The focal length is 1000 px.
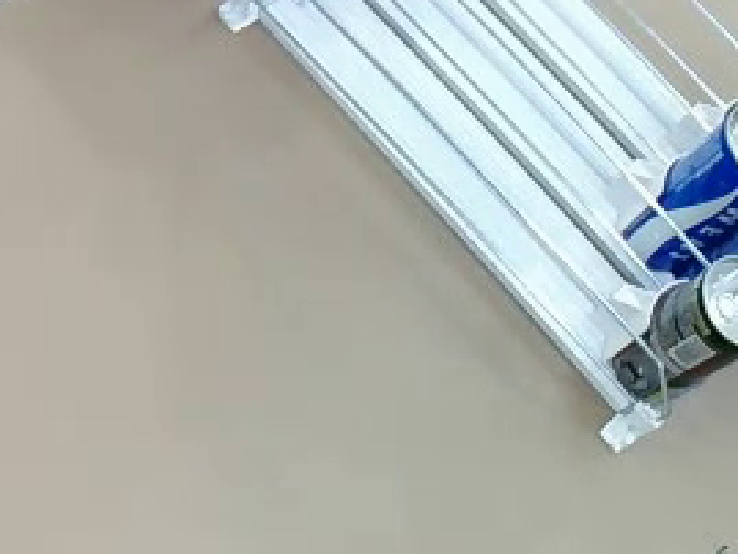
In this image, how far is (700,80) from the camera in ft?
2.367

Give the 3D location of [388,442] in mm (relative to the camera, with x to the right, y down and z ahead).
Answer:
(11, 94, 561)

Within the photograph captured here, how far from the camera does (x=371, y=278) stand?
59.5 centimetres

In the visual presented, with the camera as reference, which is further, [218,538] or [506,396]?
[506,396]

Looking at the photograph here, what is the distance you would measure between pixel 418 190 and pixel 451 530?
0.211m

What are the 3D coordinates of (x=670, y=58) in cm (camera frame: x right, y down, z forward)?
(22.9, -16.7, 72.1)

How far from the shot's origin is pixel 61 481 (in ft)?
1.670

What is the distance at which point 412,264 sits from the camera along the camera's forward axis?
0.605m

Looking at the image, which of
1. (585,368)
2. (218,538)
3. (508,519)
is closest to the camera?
(218,538)

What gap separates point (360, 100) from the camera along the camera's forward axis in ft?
2.069

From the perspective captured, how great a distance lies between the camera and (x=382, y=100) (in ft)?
2.084

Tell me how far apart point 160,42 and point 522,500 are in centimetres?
36.4

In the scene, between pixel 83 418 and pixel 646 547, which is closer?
pixel 83 418

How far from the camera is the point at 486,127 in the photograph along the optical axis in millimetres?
649

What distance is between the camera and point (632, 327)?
0.594m

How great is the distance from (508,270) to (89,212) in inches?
10.09

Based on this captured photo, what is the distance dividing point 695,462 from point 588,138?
0.228 m

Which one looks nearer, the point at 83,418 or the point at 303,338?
the point at 83,418

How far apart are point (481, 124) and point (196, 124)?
0.609 ft

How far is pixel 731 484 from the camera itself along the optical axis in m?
0.605

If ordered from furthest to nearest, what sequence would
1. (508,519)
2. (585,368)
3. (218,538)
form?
(585,368) > (508,519) > (218,538)

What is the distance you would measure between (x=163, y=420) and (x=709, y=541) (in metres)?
0.344

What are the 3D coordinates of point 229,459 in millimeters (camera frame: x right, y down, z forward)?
(-77, 100, 535)
